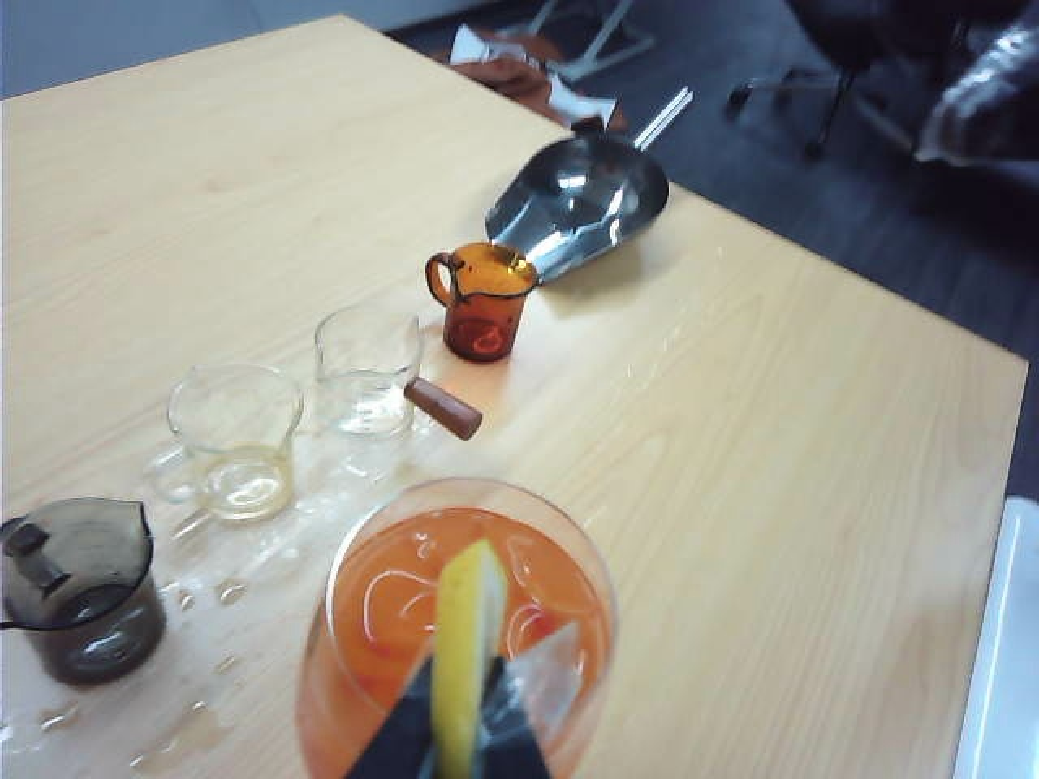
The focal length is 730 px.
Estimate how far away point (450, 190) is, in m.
0.642
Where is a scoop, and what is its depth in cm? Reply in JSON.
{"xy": [586, 193], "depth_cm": 64.2}
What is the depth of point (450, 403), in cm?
40.6
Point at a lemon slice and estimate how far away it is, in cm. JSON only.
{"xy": [471, 591], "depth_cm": 9.6}
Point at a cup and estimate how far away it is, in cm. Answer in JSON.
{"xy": [492, 279], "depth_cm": 48.3}
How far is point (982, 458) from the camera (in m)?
0.537
